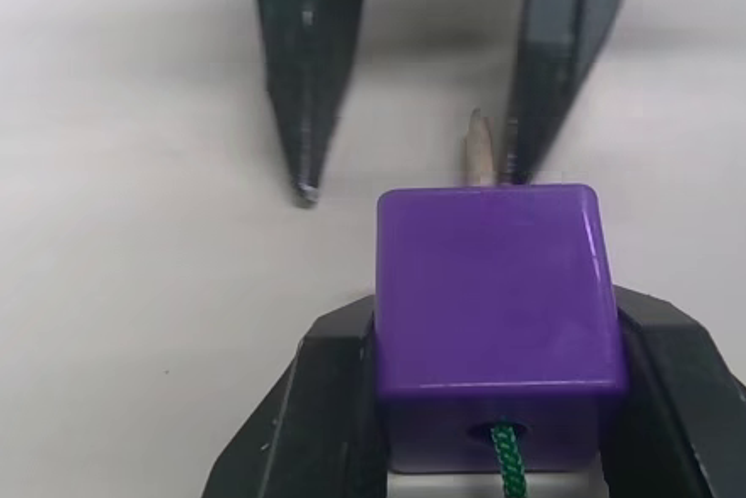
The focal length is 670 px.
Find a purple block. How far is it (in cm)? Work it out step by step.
Position in the image: (496, 320)
Endpoints: (375, 334), (615, 325)
Apparent span = √((615 − 375)² + (334 − 325)²) = 240 px
Real span ≈ 2.8 cm
Distance from the camera = focal length × real span ÷ apparent span = 670 × 2.8 ÷ 240 = 7.8 cm
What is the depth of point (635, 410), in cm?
7.2
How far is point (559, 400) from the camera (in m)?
0.075
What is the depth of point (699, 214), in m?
0.115
